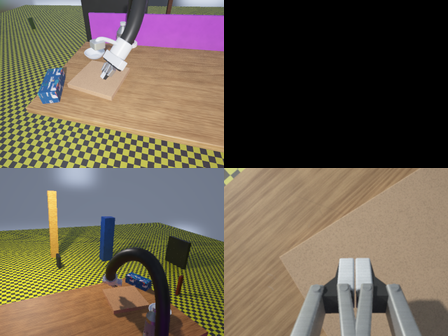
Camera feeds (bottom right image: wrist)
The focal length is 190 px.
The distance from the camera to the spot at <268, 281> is 20 cm.
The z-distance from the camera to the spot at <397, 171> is 19 cm.
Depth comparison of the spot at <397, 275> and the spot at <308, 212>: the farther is the spot at <308, 212>.
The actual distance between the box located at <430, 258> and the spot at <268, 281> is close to 16 cm.
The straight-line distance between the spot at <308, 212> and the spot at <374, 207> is 7 cm.
